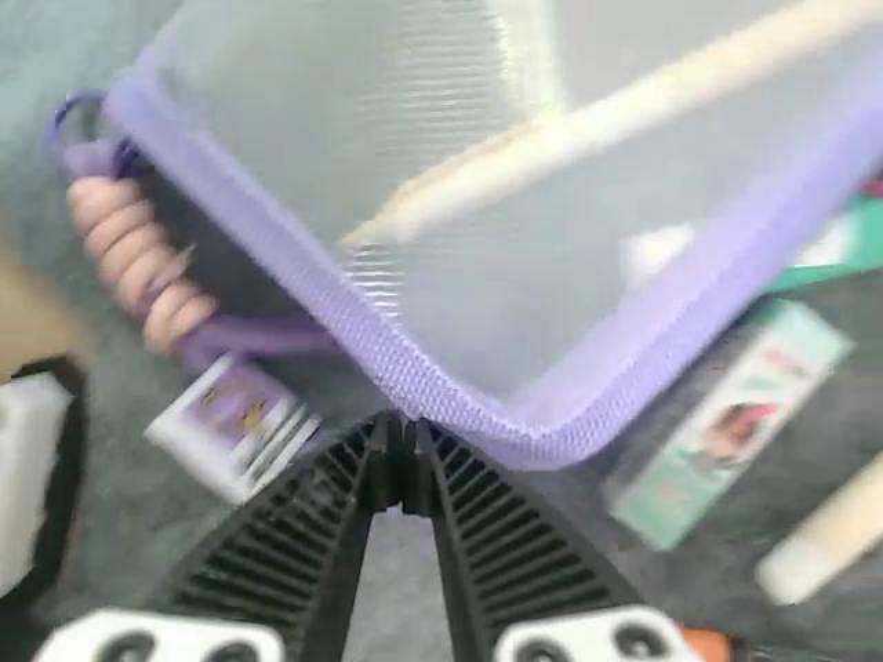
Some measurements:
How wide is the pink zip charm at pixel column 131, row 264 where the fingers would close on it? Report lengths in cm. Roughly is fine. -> 2
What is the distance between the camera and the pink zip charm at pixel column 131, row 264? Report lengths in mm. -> 157
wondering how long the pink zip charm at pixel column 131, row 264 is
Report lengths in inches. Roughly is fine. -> 2
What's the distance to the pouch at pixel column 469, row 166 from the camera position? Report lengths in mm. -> 153
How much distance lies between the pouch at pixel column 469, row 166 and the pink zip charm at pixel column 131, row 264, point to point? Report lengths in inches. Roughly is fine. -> 3
